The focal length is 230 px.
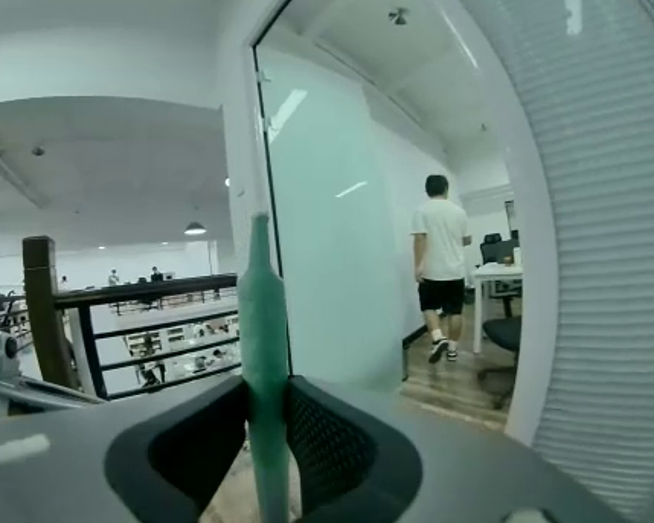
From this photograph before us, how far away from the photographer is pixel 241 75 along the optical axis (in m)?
1.110

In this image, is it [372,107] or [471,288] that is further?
[471,288]

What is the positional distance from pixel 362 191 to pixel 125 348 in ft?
5.667

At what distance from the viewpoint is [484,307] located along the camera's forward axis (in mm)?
2206

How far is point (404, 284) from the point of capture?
277.5 cm

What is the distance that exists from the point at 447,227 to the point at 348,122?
1.181 m

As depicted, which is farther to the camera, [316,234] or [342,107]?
[342,107]

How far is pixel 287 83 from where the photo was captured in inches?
47.53

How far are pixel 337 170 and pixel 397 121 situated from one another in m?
2.786

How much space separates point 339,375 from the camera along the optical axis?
4.069ft

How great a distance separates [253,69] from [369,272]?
1.406 metres

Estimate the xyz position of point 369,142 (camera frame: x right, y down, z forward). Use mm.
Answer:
(339, -869, 1641)

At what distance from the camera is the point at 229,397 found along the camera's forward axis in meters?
0.084

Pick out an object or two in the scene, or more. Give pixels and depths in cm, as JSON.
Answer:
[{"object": "slim green plastic broom handle", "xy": [259, 296], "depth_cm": 9.4}]

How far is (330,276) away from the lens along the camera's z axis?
4.101ft

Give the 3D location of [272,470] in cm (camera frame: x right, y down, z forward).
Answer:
(-2.3, 11.1, 9.4)

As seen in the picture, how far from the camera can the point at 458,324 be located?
206.6 cm

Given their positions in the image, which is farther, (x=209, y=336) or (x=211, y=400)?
(x=209, y=336)
